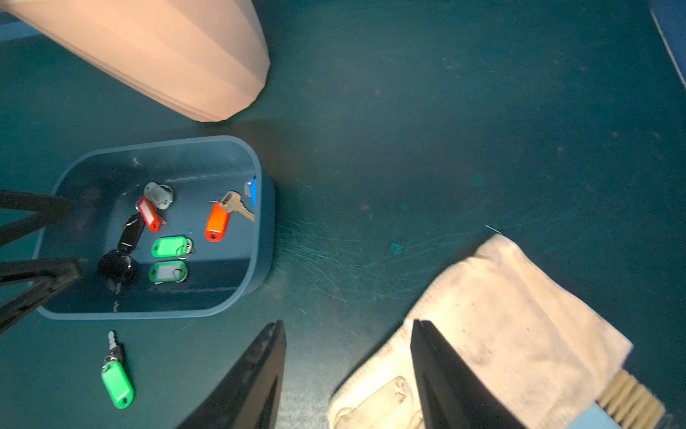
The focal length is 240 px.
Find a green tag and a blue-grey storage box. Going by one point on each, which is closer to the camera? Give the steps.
Green tag: at (115, 379), depth ~ 26.6 cm
Blue-grey storage box: at (208, 166), depth ~ 30.1 cm
Compare the depths: 26.6 < 30.1
Answer: green tag
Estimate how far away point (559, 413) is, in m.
0.208
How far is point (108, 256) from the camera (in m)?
0.300
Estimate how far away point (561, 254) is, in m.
0.252
